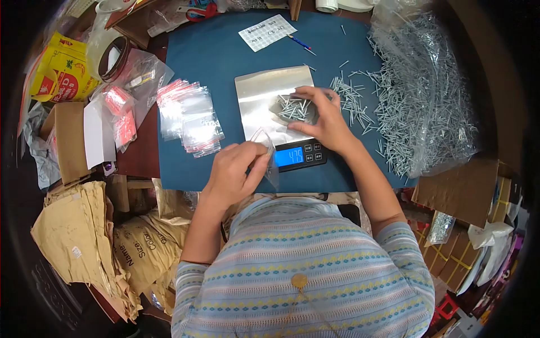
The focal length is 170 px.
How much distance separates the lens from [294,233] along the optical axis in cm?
22.1

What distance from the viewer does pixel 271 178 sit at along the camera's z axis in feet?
0.947

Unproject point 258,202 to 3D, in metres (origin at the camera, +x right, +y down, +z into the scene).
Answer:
(-0.026, 0.079, 0.391)

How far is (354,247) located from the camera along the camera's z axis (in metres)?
0.190

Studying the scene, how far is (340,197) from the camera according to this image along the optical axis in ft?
1.396

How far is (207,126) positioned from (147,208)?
33.95 inches

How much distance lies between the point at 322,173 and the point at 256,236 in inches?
8.98

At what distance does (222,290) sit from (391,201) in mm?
331

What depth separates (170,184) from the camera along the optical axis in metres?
0.598

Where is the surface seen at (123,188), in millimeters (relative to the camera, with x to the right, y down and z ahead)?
(-596, 81, 509)

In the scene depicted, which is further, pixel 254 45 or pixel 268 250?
pixel 254 45

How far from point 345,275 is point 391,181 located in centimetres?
34.2

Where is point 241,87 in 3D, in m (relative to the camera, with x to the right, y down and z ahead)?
(-0.059, -0.164, 0.322)

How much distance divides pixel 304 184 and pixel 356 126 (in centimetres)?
18.5

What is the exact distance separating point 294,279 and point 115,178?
738 mm

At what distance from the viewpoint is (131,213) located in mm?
715

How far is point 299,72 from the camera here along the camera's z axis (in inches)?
12.44

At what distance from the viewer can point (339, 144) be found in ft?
0.921

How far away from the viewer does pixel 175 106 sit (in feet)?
1.120
